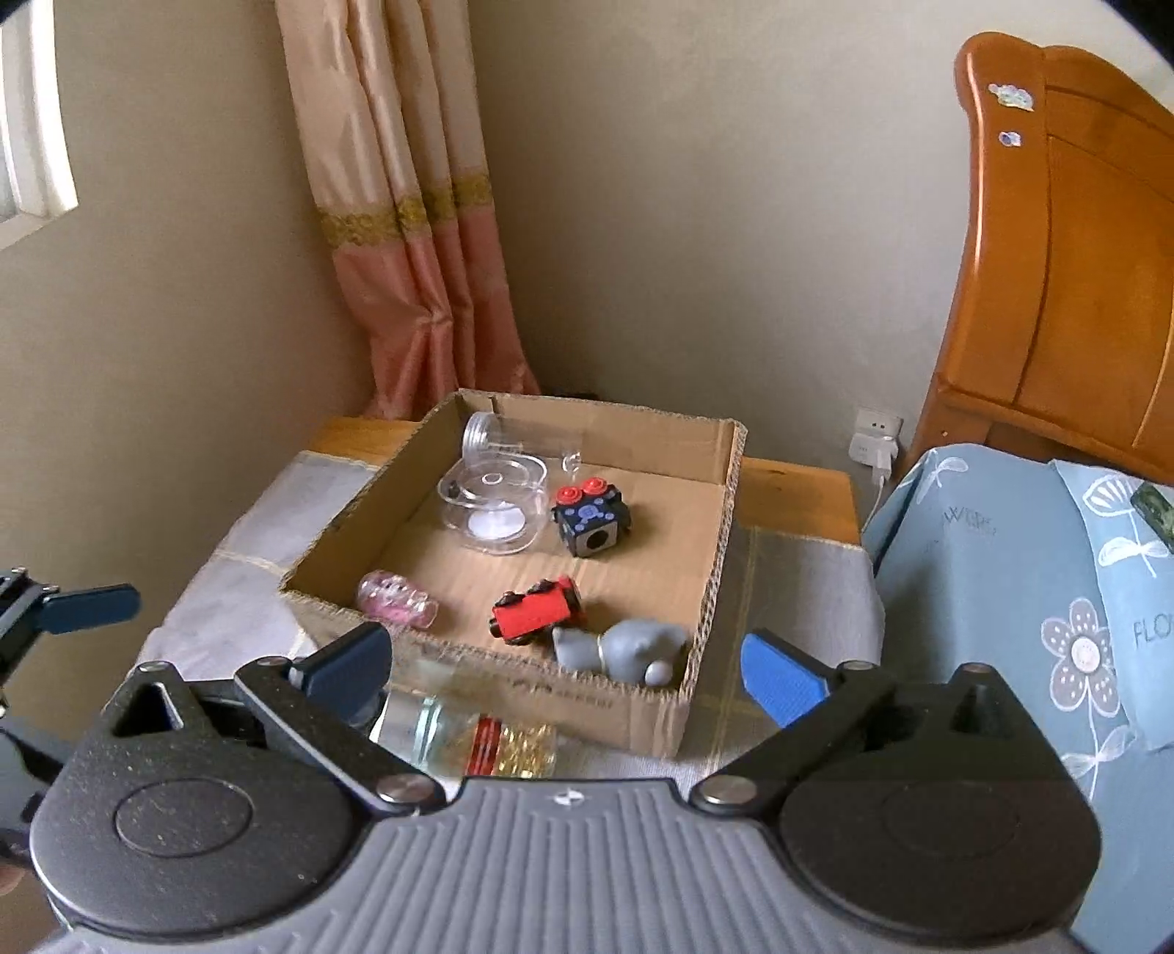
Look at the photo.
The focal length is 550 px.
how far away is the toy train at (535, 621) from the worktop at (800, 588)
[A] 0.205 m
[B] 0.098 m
[A] 0.205 m
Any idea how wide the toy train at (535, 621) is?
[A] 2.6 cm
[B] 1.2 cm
[A] 2.6 cm
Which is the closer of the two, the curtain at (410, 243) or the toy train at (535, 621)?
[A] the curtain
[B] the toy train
[B] the toy train
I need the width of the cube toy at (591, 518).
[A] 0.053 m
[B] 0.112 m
[A] 0.053 m
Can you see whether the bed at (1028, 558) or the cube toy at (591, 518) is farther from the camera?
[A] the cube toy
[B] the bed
[B] the bed
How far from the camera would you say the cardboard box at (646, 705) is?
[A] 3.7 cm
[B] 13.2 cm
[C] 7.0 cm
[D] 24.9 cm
[D] 24.9 cm
